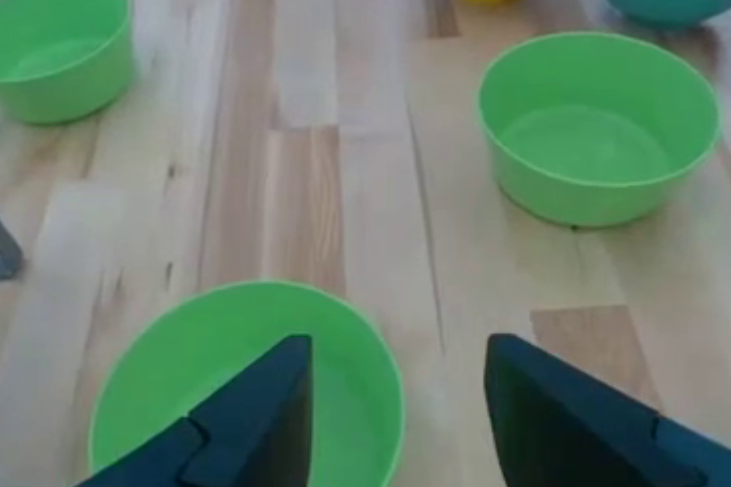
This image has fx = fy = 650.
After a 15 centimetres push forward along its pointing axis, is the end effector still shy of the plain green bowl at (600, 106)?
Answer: yes
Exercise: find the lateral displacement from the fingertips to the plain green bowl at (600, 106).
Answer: right by 5.6 inches
